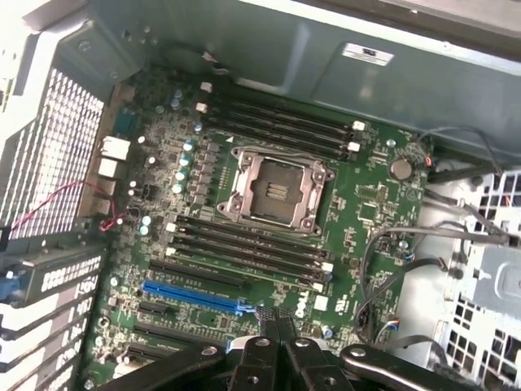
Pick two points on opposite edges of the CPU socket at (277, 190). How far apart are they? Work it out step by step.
Real span ≈ 8.5 cm
Edges: (233, 181), (319, 200)
Span in pixels = √((319 - 233)² + (200 - 181)²) = 88 px
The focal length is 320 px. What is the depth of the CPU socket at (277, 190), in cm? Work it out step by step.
Distance from the camera = focal length · real span / span in pixels = 320 · 8.5 / 88 = 30.9 cm
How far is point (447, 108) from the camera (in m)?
0.26
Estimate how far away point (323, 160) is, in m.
0.31
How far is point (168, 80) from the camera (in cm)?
31.4
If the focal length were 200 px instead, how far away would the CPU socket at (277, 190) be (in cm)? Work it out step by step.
Distance from the camera = focal length · real span / span in pixels = 200 · 8.5 / 88 = 19.3 cm
